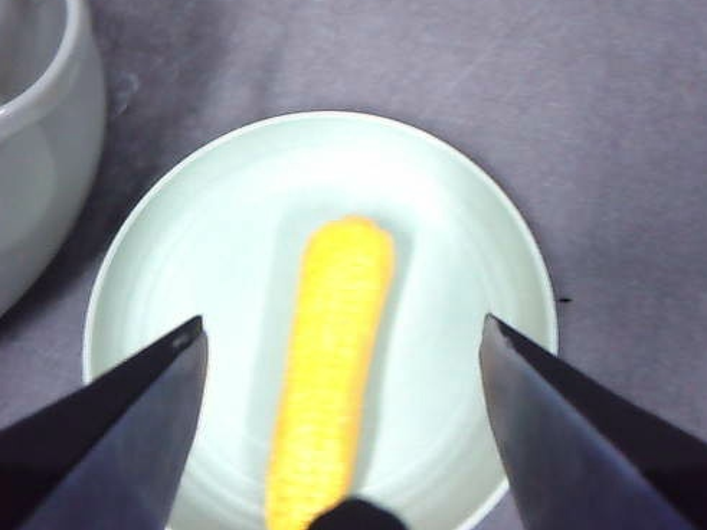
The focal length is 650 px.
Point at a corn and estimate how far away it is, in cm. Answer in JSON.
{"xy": [349, 258], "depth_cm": 27.2}
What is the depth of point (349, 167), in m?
0.319
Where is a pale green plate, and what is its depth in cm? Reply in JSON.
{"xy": [210, 245], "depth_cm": 31.3}
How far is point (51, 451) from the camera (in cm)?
7.9
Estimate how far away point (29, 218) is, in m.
0.268
